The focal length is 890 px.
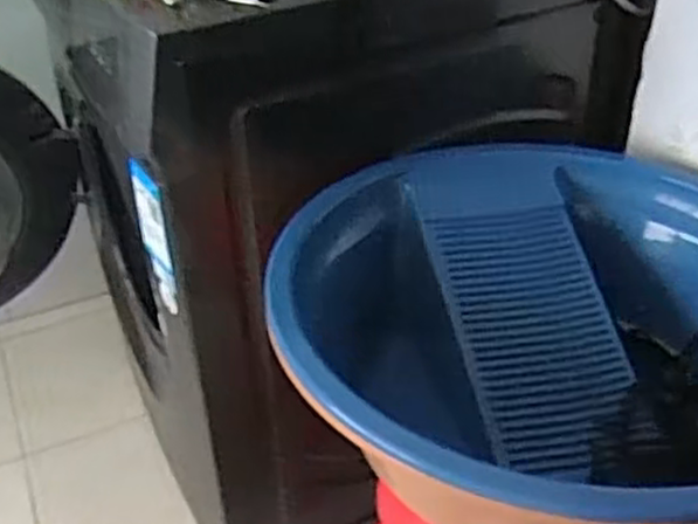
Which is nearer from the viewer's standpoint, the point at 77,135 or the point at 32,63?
the point at 77,135

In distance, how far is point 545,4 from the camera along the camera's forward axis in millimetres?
919

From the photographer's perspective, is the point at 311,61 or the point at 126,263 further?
the point at 126,263

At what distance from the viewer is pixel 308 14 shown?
79.5 centimetres

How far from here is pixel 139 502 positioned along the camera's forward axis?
141.5 centimetres

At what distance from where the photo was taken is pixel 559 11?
3.051ft

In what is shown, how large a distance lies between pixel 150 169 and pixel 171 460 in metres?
0.685

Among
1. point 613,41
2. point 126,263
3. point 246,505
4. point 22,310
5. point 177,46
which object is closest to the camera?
point 177,46

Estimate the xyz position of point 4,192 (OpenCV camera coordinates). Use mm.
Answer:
(-510, -103, 1317)

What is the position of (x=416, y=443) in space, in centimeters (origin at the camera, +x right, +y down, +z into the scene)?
(4.5, 12.0, 58.5)

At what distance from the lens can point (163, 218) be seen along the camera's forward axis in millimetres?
858

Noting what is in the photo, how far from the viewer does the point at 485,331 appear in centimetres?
83.2

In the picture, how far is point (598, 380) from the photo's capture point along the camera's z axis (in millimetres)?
816

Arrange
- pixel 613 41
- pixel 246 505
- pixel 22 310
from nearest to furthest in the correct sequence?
pixel 613 41, pixel 246 505, pixel 22 310

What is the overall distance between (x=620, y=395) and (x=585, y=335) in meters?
0.071

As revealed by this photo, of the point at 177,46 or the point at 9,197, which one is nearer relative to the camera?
the point at 177,46

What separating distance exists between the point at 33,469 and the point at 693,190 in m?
1.150

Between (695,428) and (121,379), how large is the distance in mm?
1036

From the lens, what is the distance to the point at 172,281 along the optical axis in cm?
93.3

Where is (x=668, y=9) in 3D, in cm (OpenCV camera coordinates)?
(33.2, -26.2, 92.4)

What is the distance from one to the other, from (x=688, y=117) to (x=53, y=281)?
1221mm

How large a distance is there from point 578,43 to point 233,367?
1.803ft

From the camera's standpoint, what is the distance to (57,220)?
1.424 m
